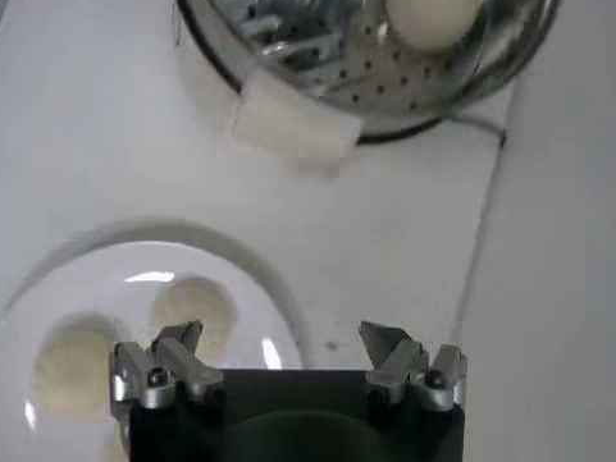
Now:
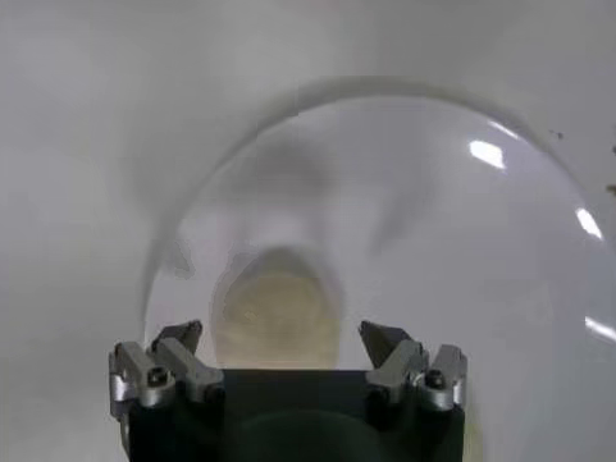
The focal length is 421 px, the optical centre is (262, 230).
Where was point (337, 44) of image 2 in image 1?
[196, 196]
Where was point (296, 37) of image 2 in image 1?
[170, 185]
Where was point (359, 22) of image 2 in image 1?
[214, 186]
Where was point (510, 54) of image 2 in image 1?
[305, 234]
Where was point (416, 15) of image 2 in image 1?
[253, 193]
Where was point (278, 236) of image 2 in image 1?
[116, 313]
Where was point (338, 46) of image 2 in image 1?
[196, 198]
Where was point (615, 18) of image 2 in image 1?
[374, 230]
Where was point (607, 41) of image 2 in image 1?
[367, 242]
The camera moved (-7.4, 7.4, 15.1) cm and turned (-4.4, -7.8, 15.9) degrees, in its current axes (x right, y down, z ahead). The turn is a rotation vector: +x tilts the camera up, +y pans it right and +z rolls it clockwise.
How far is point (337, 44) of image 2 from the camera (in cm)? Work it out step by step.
Same point in image 1: (196, 196)
Lens distortion: small
Corrected for the turn = (196, 196) rotated by (4.4, 7.8, -15.9) degrees = (242, 176)
Shift in y = 176 - 44 = 132 px
Pixels from centre = 176 - 230 = -54 px
Depth = (focal length × move down - pixels from centre × move ahead) / shift = (421 × 7.4 - (-54) × 15.1) / 132 = (3115.4 - (-815.4)) / 132 = 3930.8 / 132 = 29.8 cm
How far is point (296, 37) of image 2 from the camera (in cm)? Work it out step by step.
Same point in image 1: (170, 185)
Lens distortion: small
Corrected for the turn = (170, 185) rotated by (4.4, 7.8, -15.9) degrees = (214, 173)
Shift in y = 173 - 37 = 136 px
Pixels from centre = 173 - 230 = -57 px
Depth = (focal length × move down - pixels from centre × move ahead) / shift = (421 × 7.4 - (-57) × 15.1) / 136 = (3115.4 - (-860.7)) / 136 = 3976.1 / 136 = 29.2 cm
